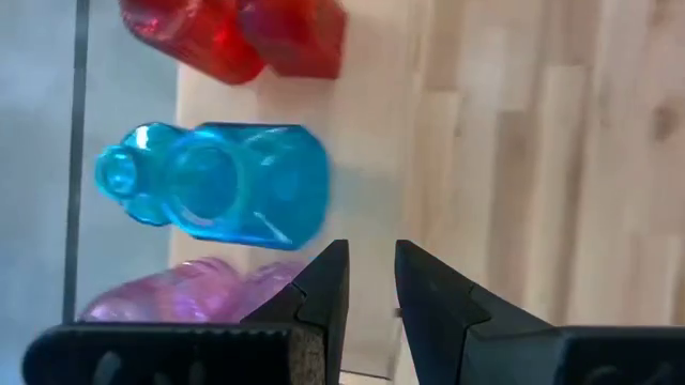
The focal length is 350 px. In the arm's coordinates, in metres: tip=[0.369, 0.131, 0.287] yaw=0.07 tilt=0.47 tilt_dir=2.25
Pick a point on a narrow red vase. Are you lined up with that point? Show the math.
Narrow red vase: pixel (293, 28)
Going straight down, the gripper lands at: (428, 220)
Error right in the image ≈ -0.064 m
Error up in the image ≈ 0.121 m
Image right, in the arm's axes = (cos(yaw), sin(yaw)) = (cos(0.07), sin(0.07)) = (0.998, 0.070)
Image up, in the arm's axes = (-sin(yaw), cos(yaw)) = (-0.070, 0.998)
Move = error right × image right + error up × image up = -0.064 × (0.998, 0.070) + 0.121 × (-0.070, 0.998) = (-0.072, 0.116) m
Goal = tip + move = (0.369, 0.131) + (-0.072, 0.116) = (0.297, 0.247) m
Distance to move = √((-0.072)² + 0.116²) = 0.137 m
Lined up (within 0.02 m)? 0.137 ≥ 0.02, so no
